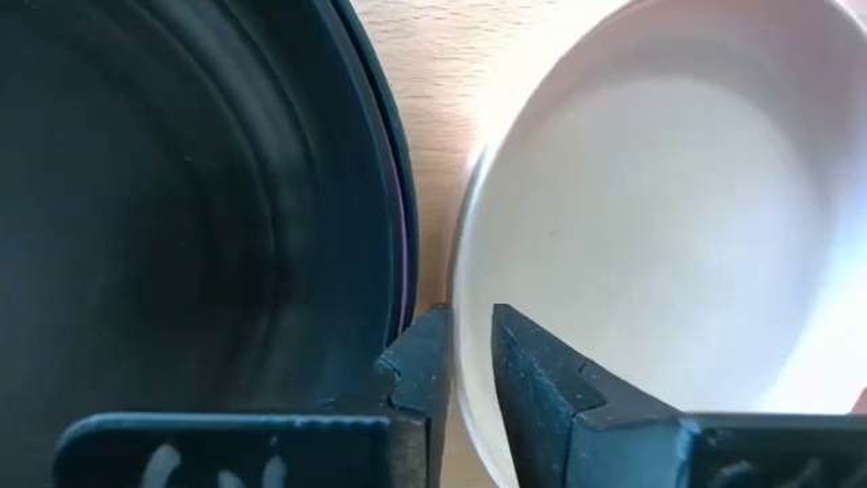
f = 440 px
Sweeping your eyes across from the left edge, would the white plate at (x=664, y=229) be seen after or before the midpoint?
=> After.
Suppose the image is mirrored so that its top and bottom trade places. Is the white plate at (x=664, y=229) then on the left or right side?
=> Right.
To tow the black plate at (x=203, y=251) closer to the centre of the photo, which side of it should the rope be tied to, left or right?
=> Right.
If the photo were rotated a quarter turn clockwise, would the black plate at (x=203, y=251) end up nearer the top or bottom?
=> Top.
